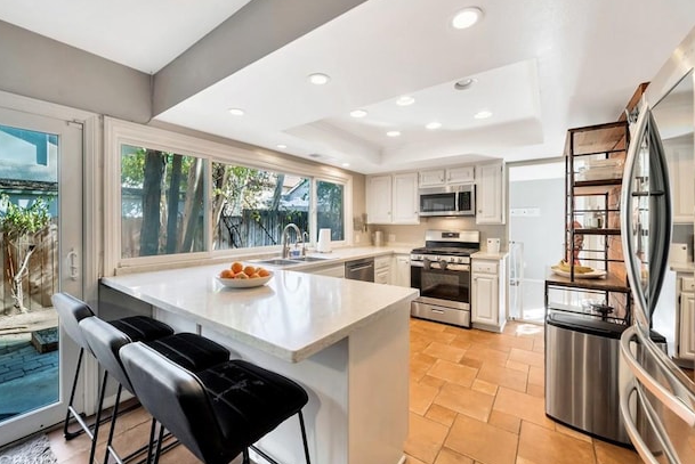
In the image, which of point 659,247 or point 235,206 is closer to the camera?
point 659,247

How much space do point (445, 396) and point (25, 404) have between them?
2.81m

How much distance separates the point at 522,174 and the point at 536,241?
1.67m

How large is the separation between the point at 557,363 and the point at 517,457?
65 centimetres

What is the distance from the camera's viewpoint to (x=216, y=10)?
1636 mm

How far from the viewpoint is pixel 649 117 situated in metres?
1.13

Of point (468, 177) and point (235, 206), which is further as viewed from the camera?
point (468, 177)

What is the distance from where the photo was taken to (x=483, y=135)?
11.4ft

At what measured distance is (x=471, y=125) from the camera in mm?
3371

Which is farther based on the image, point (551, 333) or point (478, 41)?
point (551, 333)

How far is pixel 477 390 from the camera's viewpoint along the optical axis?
7.85 ft

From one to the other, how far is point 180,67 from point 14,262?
1.63 m

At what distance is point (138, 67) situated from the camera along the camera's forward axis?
2.22 meters

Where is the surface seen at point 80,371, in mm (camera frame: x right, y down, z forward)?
(-1845, 960, 2036)

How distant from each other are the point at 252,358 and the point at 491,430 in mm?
1575

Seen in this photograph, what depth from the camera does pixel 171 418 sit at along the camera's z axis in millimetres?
857

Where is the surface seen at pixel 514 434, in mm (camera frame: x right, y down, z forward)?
(1034, 1263, 1900)

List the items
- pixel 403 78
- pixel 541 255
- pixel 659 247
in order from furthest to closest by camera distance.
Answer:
pixel 541 255 > pixel 403 78 > pixel 659 247

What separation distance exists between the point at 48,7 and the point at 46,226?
1.29m

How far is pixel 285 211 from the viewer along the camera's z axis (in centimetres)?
380

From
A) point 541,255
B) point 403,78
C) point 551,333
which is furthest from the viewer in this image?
point 541,255

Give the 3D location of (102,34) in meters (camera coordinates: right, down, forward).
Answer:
(-1.54, -1.24, 1.83)

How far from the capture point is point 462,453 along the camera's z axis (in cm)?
175
